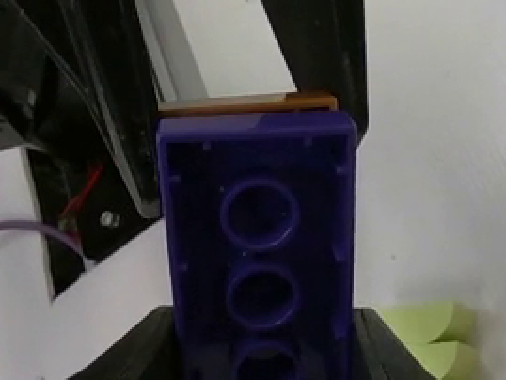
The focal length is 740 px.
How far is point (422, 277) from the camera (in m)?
0.385
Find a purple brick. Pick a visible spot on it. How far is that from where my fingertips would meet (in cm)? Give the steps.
Where the fingertips would meet: pixel (265, 323), depth: about 14.9 cm
Purple brick: pixel (254, 185), depth: about 12.0 cm
Forward = object depth - fingertip depth = 12.0 - 14.9 = -2.9 cm
Right of the fingertips: about -0.1 cm
Down from the fingertips: about -2.6 cm
Distance = sqrt(forward^2 + right^2 + down^2) = sqrt((-2.9)^2 + (-0.1)^2 + (-2.6)^2) = 3.9 cm
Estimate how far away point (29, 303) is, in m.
0.543
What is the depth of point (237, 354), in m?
0.132
